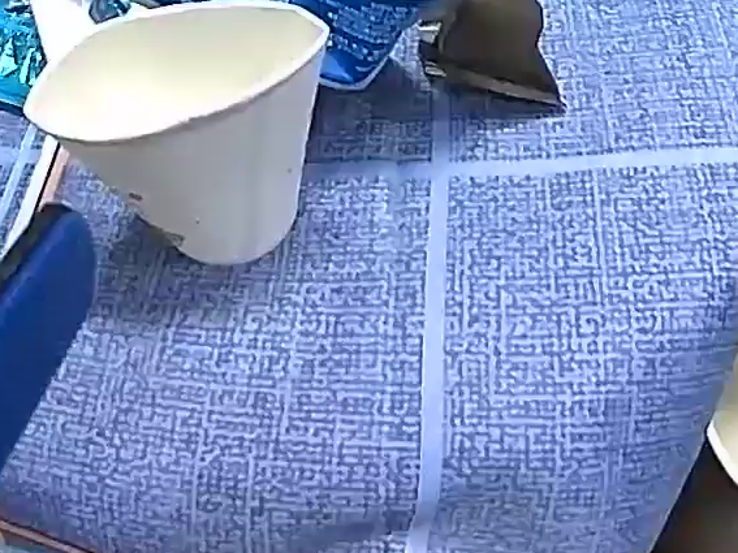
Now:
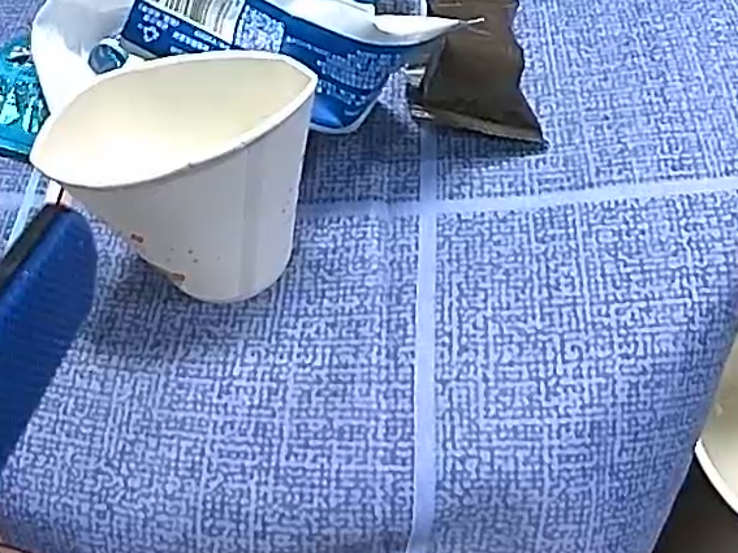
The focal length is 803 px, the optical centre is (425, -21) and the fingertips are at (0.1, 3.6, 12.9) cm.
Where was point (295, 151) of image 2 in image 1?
[303, 108]
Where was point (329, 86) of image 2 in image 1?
[341, 40]
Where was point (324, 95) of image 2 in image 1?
[335, 49]
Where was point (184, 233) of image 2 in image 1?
[184, 192]
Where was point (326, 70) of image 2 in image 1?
[337, 23]
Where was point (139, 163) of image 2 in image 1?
[139, 117]
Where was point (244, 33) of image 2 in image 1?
out of view
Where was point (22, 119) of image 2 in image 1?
[20, 70]
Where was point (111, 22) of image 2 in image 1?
out of view
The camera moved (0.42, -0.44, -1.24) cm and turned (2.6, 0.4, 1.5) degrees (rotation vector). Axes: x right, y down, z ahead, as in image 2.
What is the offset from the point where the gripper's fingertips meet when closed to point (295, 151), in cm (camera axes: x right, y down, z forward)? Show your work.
Match in image 1: (303, 108)
Lens distortion: small
Without the rotation = (303, 108) rotated by (-2.6, -0.4, -1.5) degrees = (300, 149)
Parallax in x = 300 − 295 = 5 px, too small to triangulate
Estimated depth ≈ 24.1 cm
Right of the camera ≈ -4.0 cm
Down from the camera ≈ 5.3 cm
From the fingertips = (right, down, depth) − fingertips = (-4.0, 5.3, 24.1) − (0.1, 3.6, 12.9) = (-4.1, 1.7, 11.2) cm
Between the fingers? no
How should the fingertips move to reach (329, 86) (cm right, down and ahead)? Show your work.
Match in image 1: (341, 40)
Lens distortion: small
Without the rotation = (341, 40) rotated by (-2.6, -0.4, -1.5) degrees = (337, 79)
Parallax in x = 337 − 329 = 8 px, too small to triangulate
Estimated depth ≈ 26.7 cm
Right of the camera = (x − centre x) × depth ÷ focal length = (329 − 425) × 26.7 ÷ 803 = -3.2 cm
Down from the camera = (y − centre y) × depth ÷ focal length = (86 − (-21)) × 26.7 ÷ 803 = 3.6 cm
From the fingertips = (right, down, depth) − fingertips = (-3.2, 3.6, 26.7) − (0.1, 3.6, 12.9) = (-3.3, 0.0, 13.8) cm
Between the fingers? no
